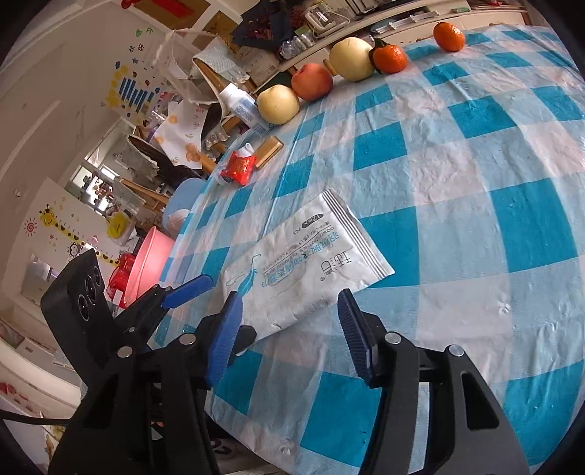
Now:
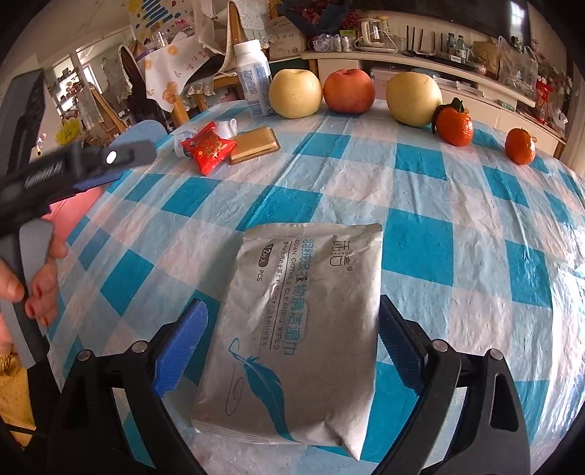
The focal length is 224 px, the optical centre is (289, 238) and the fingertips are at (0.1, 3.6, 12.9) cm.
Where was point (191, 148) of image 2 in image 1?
[227, 174]
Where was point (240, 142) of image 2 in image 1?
[257, 154]
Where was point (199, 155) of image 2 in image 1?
[234, 175]
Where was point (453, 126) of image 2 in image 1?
[386, 59]
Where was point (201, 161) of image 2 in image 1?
[237, 178]
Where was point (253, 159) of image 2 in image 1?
[270, 160]
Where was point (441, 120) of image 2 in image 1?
[376, 61]
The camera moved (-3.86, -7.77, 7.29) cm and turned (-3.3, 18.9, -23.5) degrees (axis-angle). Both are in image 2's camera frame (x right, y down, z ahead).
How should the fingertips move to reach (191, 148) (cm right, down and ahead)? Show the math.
Same point in image 1: (227, 174)
Lens distortion: too large to triangulate
Estimated depth ≈ 24.1 cm
Right of the camera ≈ -12.1 cm
Down from the camera ≈ -11.0 cm
Offset = (right, down, depth) − fingertips = (-12.1, -11.0, 24.1) − (0.1, 3.6, 12.9) = (-12.2, -14.6, 11.2) cm
Between the fingers? no
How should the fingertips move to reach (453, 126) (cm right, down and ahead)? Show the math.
Same point in image 1: (386, 59)
Lens distortion: too large to triangulate
Estimated depth ≈ 18.6 cm
Right of the camera ≈ 19.5 cm
Down from the camera ≈ -13.3 cm
Offset = (right, down, depth) − fingertips = (19.5, -13.3, 18.6) − (0.1, 3.6, 12.9) = (19.4, -16.9, 5.7) cm
Between the fingers? no
